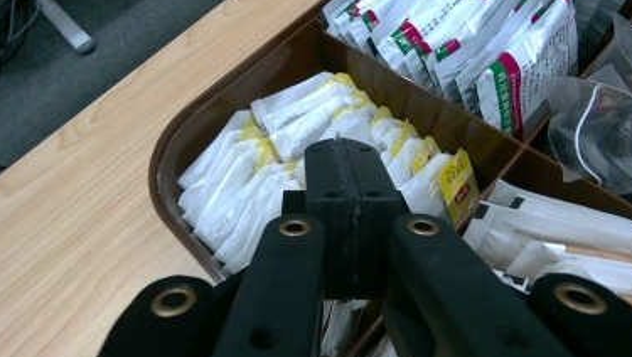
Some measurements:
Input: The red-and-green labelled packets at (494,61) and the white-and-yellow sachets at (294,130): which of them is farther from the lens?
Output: white-and-yellow sachets
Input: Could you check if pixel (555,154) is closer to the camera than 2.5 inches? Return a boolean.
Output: False
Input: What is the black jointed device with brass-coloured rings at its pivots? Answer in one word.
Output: Gripper
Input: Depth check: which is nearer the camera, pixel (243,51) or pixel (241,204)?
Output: pixel (241,204)
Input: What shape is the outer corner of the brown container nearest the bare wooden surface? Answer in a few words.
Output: Rounded
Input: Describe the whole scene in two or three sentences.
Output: A brown divided tray sits on a light wood-grain table, its compartments filled with small packets, including white ones with yellow tags and others with red and green labels. A black gripper reaches in from the bottom of the view over the tray. A dark grey floor is visible beyond the table's edge.
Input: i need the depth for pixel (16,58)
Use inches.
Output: 58.4
